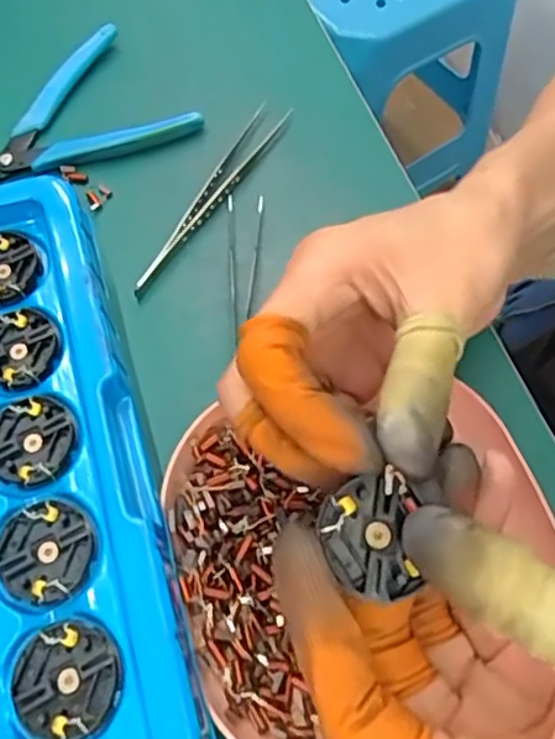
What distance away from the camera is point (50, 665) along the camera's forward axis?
0.234 metres

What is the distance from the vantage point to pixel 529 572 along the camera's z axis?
174 mm

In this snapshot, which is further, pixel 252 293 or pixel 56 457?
pixel 252 293

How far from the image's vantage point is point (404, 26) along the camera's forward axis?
78.5cm

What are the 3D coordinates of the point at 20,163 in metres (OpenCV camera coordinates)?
(-0.132, -0.105, 0.354)

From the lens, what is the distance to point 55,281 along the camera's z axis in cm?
28.7

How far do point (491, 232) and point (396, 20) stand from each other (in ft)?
2.142

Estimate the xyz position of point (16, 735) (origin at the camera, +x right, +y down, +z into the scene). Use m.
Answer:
(-0.077, 0.105, 0.227)

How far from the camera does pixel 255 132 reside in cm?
36.7

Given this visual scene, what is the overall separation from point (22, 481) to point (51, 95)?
220mm

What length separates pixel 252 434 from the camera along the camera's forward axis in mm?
225

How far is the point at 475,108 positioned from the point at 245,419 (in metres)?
0.903

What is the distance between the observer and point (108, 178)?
0.357 meters

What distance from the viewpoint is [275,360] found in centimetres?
21.1

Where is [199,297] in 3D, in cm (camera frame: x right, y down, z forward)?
(-3.6, -3.4, 33.4)

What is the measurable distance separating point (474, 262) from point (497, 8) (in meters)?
0.780

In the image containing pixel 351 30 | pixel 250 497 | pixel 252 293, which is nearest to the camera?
pixel 250 497

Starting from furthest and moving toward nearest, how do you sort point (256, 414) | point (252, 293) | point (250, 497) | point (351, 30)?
point (351, 30), point (252, 293), point (250, 497), point (256, 414)

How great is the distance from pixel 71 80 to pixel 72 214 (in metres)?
0.142

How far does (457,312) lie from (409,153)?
1191 mm

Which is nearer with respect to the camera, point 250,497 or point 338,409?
point 338,409

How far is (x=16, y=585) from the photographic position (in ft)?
0.789

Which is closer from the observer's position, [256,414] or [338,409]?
[338,409]
